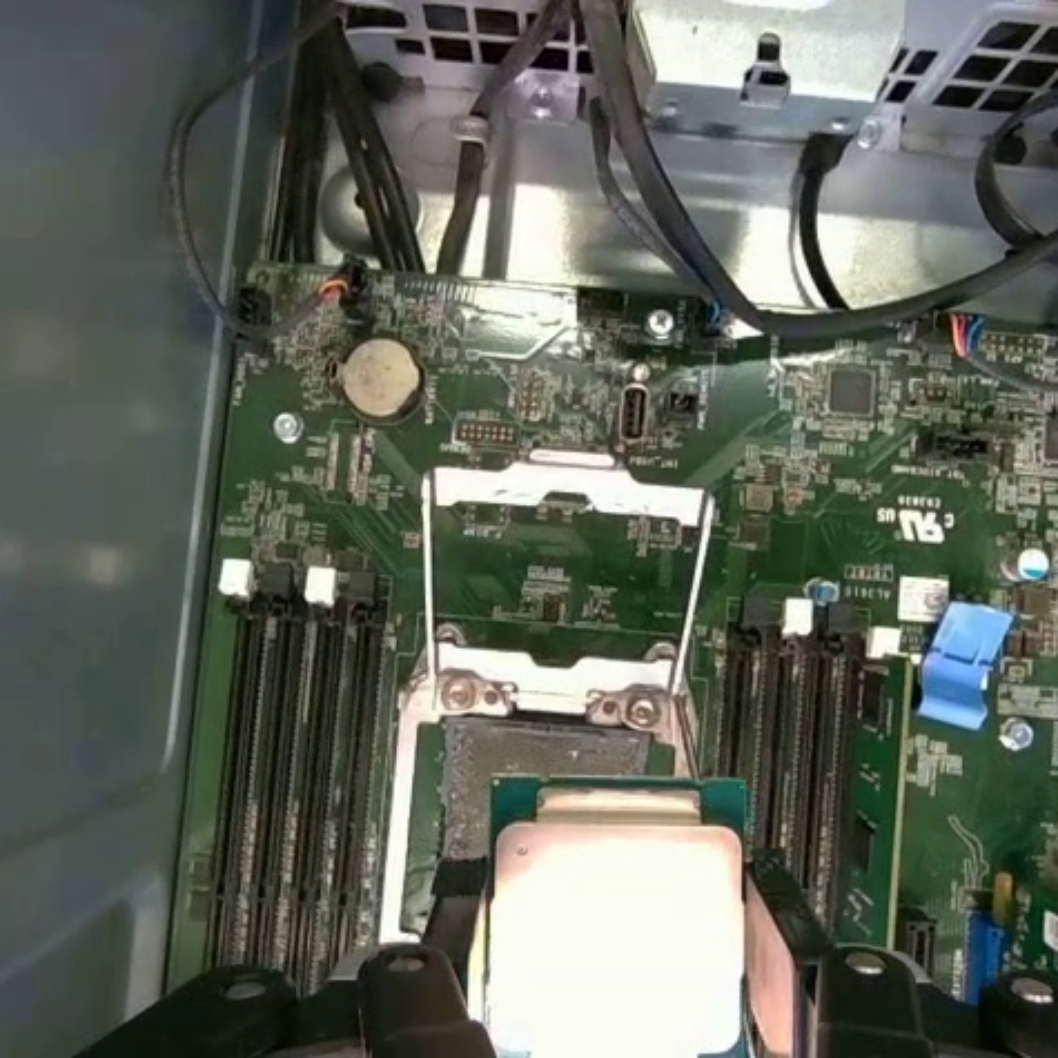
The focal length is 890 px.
### What's the distance to the blue connector at pixel column 961, row 658 from the camera position?
22.5 centimeters, roughly.

### The blue connector at pixel column 961, row 658 length?
3.1 centimeters or so.

### How wide does the blue connector at pixel column 961, row 658 measure?
Around 1.7 centimeters across.

